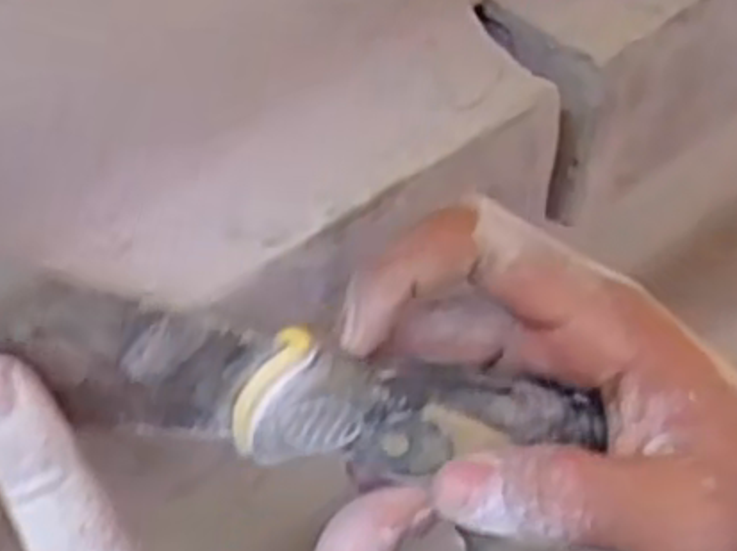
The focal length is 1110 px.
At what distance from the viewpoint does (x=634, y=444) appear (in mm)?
274

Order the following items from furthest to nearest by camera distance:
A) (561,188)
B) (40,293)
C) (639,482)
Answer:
(561,188) > (639,482) > (40,293)

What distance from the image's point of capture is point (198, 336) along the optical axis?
9.05 inches

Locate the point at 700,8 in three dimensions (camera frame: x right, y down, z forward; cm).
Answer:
(10.1, -8.2, 33.7)

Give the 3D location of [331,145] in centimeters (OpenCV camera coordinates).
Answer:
(-1.0, -3.4, 28.9)

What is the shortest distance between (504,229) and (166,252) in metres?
0.081

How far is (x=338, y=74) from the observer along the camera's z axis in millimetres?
295

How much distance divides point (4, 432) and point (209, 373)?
0.047 m

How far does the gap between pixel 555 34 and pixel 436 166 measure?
0.206 ft

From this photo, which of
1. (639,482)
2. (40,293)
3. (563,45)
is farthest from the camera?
(563,45)

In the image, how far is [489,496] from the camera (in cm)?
25.6

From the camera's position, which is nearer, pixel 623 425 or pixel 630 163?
pixel 623 425

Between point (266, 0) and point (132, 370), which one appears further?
point (266, 0)

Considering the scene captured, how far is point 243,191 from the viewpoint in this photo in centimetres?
27.8

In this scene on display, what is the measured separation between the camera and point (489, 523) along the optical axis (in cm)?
25.9

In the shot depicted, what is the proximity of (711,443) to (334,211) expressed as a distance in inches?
4.20

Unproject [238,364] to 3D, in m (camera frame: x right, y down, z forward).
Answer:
(-0.028, 0.019, 0.240)

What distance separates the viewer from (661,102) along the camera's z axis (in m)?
0.356

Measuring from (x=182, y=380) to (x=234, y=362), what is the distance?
0.038 ft

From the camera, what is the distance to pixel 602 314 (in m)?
0.267

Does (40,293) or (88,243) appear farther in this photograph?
(88,243)

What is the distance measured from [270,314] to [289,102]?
56 mm

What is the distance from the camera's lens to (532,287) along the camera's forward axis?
0.265 m
